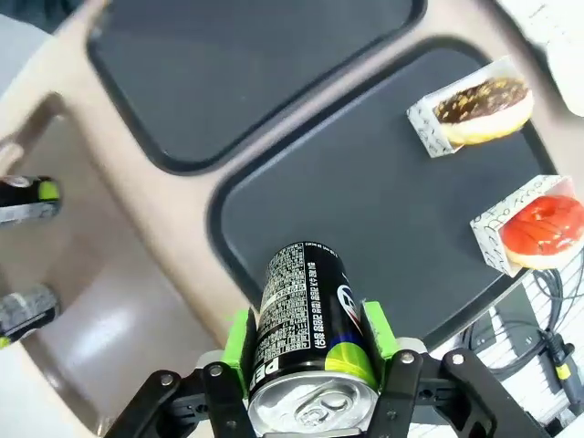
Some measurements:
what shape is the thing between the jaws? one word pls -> Cylindrical
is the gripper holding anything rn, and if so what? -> Yes, it's holding a drink can.
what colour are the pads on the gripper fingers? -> The finger pads are bright green.
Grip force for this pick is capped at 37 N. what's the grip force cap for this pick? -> 37 N
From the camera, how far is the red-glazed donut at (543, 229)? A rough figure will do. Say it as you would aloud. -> Two hundred twenty-eight millimetres.
